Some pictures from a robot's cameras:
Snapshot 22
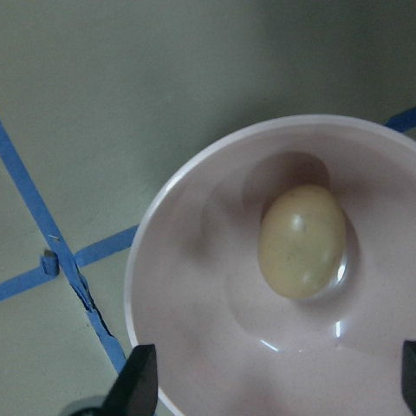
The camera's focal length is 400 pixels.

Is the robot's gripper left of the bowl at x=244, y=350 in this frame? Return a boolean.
False
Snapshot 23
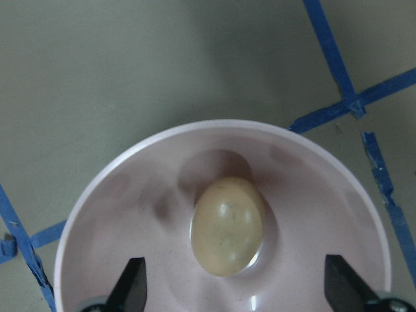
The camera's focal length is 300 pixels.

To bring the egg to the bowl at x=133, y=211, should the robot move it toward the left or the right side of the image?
Left.
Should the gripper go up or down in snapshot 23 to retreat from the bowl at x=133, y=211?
Down.
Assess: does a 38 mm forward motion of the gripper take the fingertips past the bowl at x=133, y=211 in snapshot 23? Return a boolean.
True
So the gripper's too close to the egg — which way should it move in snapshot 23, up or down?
Down.
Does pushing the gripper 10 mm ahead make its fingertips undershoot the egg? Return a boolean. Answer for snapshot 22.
True
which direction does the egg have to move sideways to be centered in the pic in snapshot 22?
Left.
